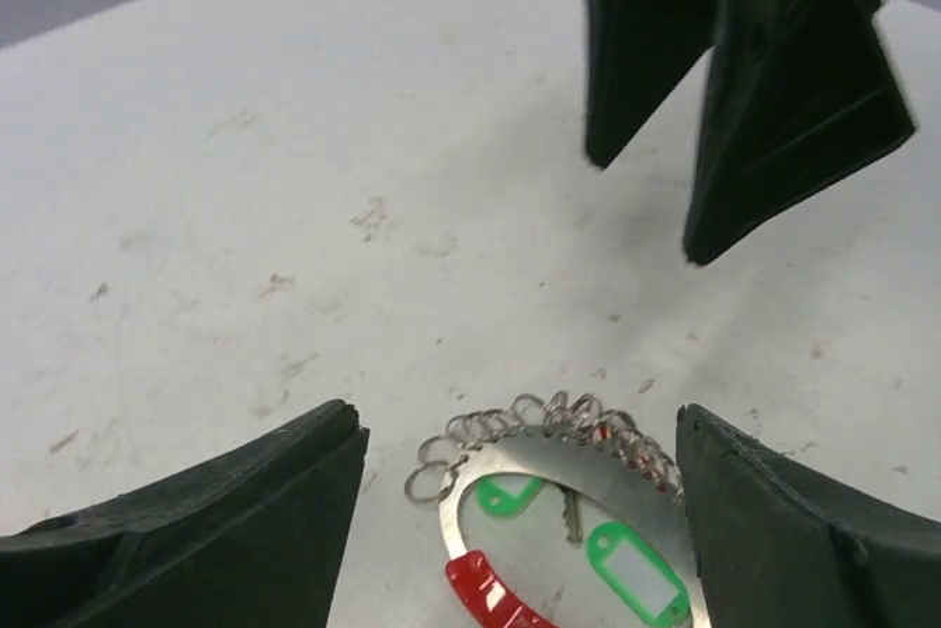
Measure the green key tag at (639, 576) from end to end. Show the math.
Actual size ≈ 5.0 cm
Opposite edges: (595, 529), (681, 621)
Size in pixels = √((681 − 595)² + (621 − 529)²) = 126 px
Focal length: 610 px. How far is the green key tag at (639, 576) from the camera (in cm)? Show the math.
Depth = focal length × actual size ÷ size in pixels = 610 × 5.0 ÷ 126 = 24.2 cm
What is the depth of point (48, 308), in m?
0.324
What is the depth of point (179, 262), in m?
0.345
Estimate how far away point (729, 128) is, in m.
0.182
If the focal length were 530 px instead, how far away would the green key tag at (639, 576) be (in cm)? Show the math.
Depth = focal length × actual size ÷ size in pixels = 530 × 5.0 ÷ 126 = 21.0 cm
